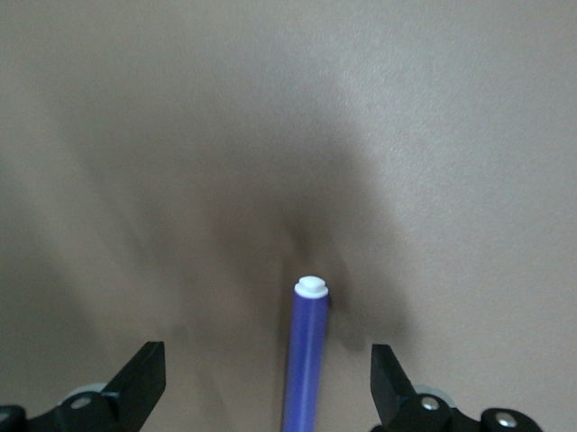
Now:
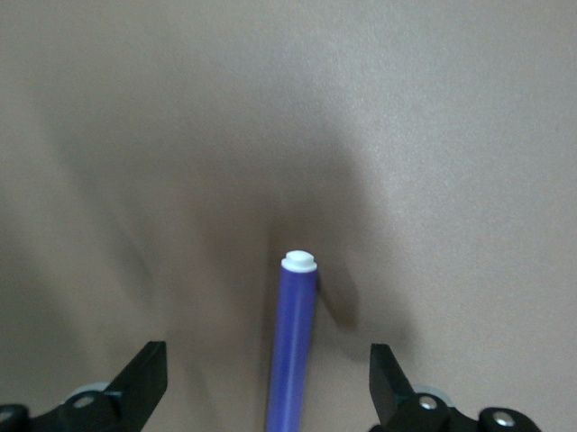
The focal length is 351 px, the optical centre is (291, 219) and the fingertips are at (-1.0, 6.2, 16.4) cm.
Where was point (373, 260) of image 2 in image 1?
[378, 256]
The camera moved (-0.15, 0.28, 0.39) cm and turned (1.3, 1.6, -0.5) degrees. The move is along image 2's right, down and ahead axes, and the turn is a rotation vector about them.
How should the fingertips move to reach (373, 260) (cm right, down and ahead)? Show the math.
Match in image 1: (378, 256)
Lens distortion: small
Without the rotation = (378, 256) rotated by (-1.3, -1.6, 0.5) degrees = (368, 265)
Shift in x = 368 − 373 = -5 px, too small to triangulate
Depth ≈ 14.6 cm
Right of the camera = (x − centre x) × depth / focal length = (373 − 291) × 14.6 / 351 = 3.4 cm
Down from the camera = (y − centre y) × depth / focal length = (260 − 219) × 14.6 / 351 = 1.7 cm
From the fingertips = (right, down, depth) − fingertips = (3.4, 1.7, 14.6) − (-1.0, 6.2, 16.4) = (4.4, -4.5, -1.8) cm
Between the fingers? no
